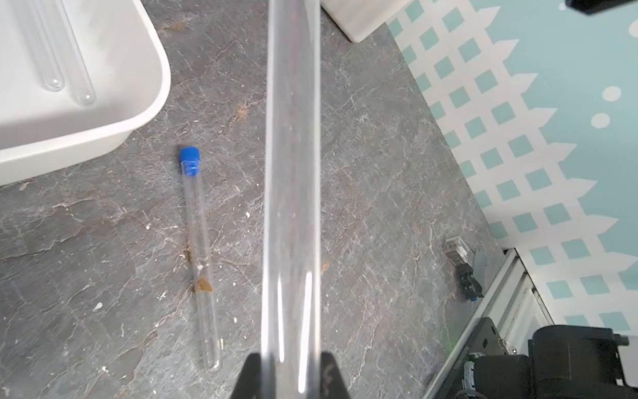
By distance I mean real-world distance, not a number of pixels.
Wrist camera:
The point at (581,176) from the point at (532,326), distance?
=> 23.8 centimetres
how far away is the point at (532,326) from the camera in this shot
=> 61.0 centimetres
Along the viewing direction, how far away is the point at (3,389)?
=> 16.7 centimetres
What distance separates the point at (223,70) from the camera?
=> 34.0 centimetres
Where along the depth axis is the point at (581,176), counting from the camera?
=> 58.6 centimetres
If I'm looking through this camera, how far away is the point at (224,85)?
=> 33.5 centimetres
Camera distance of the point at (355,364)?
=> 33.4 centimetres
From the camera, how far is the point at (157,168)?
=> 26.0 centimetres
